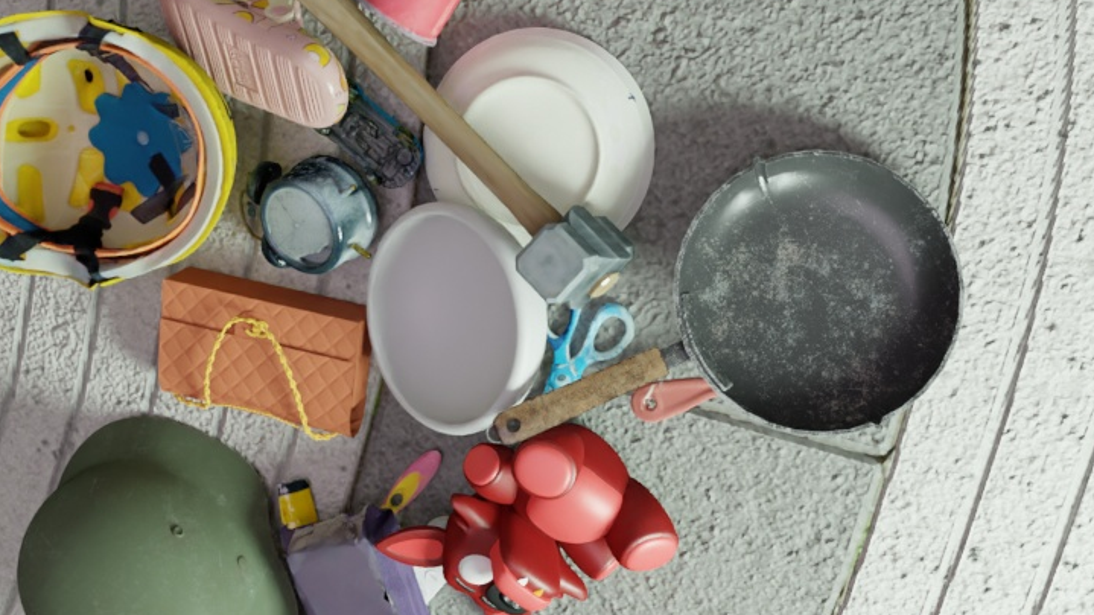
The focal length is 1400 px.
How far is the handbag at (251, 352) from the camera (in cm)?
114.9
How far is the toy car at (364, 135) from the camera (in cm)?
109.2
